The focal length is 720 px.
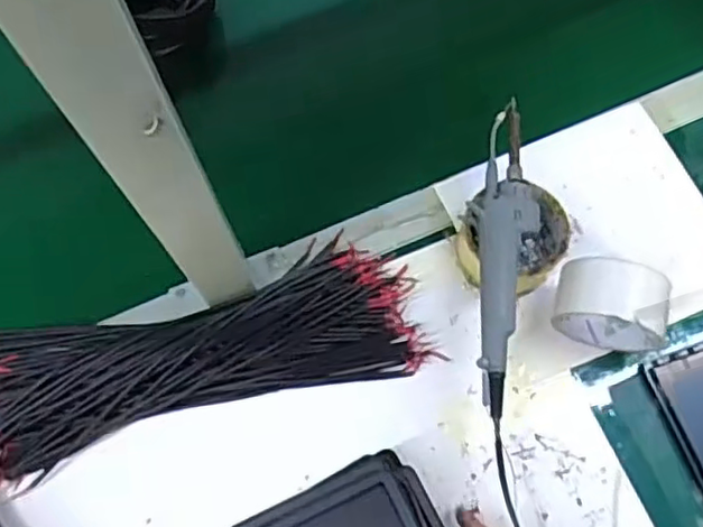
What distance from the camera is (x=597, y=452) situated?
22.21 inches

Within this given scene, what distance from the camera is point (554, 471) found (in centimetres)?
55.9

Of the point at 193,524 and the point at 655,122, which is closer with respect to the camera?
the point at 193,524

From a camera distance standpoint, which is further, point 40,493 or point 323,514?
point 40,493

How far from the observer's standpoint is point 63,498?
23.25 inches

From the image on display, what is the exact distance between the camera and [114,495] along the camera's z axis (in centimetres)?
60.5

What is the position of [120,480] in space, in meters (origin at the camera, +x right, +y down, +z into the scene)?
(-0.202, 0.190, 0.623)

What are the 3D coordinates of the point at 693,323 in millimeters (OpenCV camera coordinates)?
(283, 50, 599)

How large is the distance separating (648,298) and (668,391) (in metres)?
0.098

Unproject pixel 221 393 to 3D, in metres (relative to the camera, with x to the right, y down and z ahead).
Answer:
(-0.103, 0.102, 0.564)

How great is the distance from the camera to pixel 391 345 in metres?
0.579

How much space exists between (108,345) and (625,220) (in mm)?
443

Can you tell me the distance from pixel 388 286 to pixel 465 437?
0.135 m

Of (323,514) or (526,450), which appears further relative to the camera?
(526,450)

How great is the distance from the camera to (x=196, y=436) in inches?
26.71

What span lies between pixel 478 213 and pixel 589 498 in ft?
0.769

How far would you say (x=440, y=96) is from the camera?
77.4cm

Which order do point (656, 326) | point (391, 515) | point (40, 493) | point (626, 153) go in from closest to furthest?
point (391, 515)
point (656, 326)
point (40, 493)
point (626, 153)

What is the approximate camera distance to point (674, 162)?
0.641 metres

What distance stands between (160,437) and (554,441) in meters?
0.359

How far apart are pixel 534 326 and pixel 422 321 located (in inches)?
3.62

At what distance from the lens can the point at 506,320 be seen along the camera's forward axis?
519 millimetres

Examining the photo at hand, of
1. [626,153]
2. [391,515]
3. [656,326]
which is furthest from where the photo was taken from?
[626,153]
